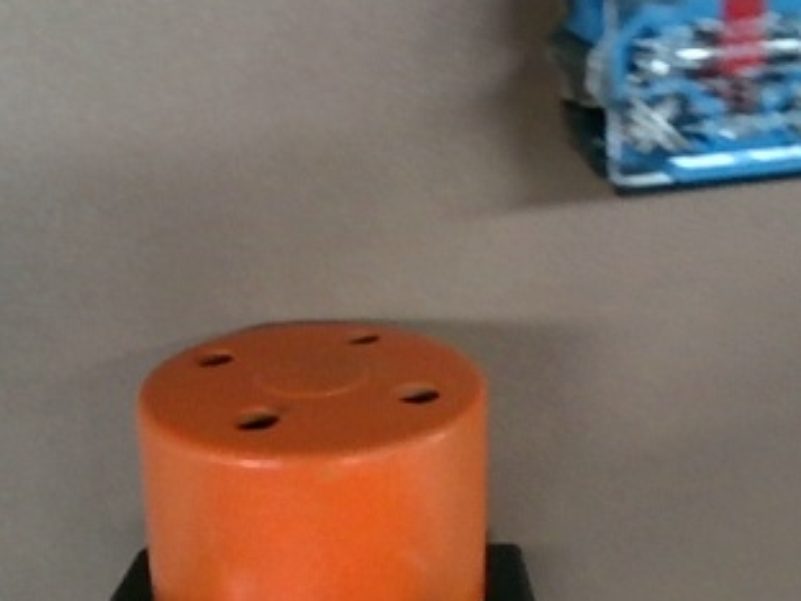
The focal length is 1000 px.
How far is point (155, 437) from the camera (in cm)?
11.8
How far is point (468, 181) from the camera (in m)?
0.146
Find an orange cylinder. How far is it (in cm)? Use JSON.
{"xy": [314, 455], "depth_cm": 11.1}
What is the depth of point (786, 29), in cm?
11.5
